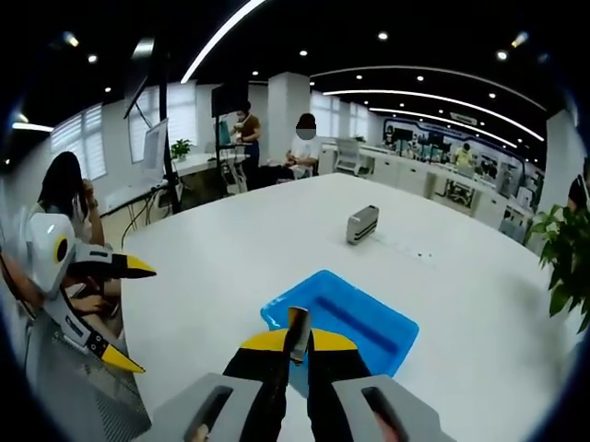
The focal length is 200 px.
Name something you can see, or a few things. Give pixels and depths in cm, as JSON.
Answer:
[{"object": "grey block", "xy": [361, 224], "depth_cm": 42.2}, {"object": "tweezers", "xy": [297, 322], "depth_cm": 8.8}, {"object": "container", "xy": [369, 322], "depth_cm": 24.1}]

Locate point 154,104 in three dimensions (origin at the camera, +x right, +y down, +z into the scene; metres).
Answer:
(-2.923, -2.667, 2.482)

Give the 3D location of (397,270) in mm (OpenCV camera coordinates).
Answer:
(207, 73, 362)

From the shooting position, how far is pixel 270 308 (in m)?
0.226

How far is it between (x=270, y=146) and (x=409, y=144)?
3453 millimetres

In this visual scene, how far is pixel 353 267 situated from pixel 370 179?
251.1 cm

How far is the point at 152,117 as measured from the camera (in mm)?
2588

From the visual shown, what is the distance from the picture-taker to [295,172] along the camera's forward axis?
2.057 meters

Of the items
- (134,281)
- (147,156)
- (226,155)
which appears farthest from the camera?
(226,155)

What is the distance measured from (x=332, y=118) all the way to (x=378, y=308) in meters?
5.729

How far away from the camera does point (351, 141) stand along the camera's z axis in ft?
8.085

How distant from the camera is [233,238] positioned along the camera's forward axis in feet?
1.516

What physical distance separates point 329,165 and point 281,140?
1.279 metres

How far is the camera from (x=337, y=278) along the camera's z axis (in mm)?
270

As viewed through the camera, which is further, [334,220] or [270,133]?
[270,133]

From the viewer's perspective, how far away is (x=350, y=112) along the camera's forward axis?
496.2 centimetres

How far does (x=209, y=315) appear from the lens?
0.867 ft

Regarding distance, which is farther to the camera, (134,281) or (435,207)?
(435,207)
